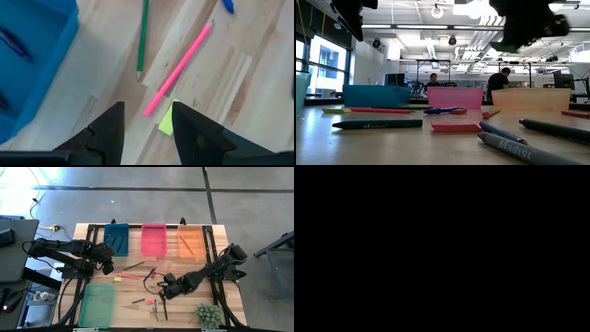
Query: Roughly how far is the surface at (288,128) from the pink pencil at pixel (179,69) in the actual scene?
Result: ~19.2 centimeters.
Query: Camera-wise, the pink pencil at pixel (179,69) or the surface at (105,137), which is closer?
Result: The surface at (105,137).
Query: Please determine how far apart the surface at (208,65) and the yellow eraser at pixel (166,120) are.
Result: ~10.3 centimeters.
